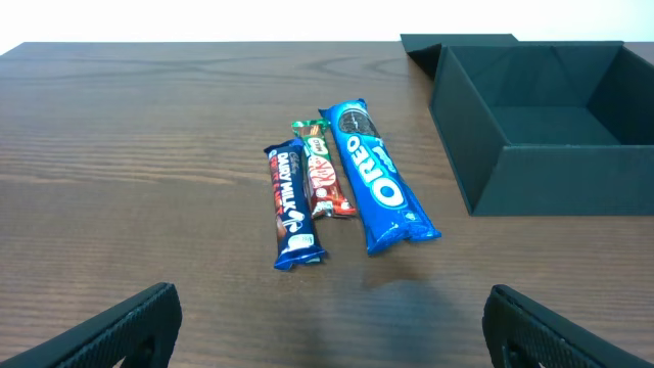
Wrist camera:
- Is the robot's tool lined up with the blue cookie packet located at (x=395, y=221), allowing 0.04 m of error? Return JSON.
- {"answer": false}
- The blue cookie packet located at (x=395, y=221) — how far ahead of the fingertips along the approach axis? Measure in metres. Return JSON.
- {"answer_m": 0.143}
